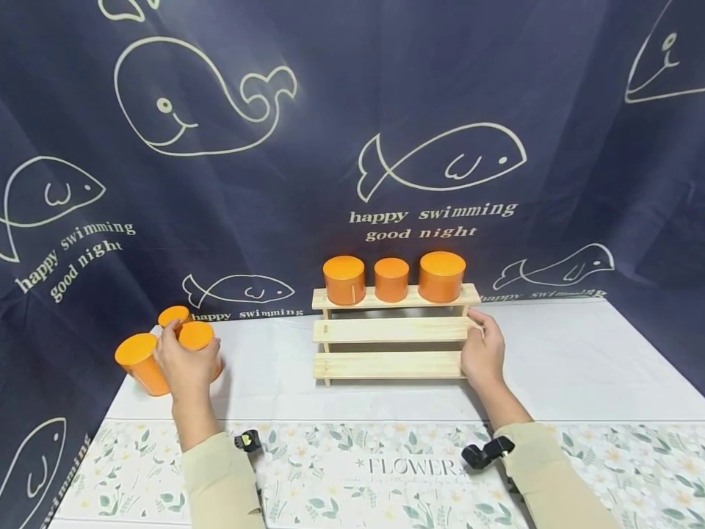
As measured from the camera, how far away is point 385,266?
0.61 metres

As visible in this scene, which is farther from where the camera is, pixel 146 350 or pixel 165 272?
pixel 165 272

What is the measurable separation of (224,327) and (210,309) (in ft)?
0.17

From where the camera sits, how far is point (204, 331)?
1.910ft

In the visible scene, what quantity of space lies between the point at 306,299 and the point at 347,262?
15.6 centimetres

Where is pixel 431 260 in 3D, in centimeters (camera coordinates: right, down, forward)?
(13.4, -0.8, 60.7)

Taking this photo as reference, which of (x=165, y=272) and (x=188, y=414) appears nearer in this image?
(x=188, y=414)

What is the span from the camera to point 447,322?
64.5cm

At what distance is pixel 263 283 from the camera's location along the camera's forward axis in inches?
26.66

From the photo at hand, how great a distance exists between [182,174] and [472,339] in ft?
1.75

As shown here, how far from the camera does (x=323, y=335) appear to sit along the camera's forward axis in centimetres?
63.5

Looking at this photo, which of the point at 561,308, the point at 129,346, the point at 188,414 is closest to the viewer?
the point at 188,414

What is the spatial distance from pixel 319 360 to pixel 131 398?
0.38 meters

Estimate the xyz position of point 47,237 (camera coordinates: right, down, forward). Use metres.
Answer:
(-0.482, -0.048, 0.499)

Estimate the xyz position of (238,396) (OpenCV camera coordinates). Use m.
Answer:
(-0.209, 0.268, 0.614)

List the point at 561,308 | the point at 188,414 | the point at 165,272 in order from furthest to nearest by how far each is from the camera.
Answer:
the point at 561,308
the point at 165,272
the point at 188,414

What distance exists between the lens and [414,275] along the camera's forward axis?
665 mm

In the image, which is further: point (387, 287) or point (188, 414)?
point (387, 287)

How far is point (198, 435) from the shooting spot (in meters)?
0.44

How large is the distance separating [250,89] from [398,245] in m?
0.36

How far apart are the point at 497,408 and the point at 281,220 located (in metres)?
0.44

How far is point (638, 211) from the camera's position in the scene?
0.64 meters

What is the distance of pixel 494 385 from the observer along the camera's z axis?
530mm
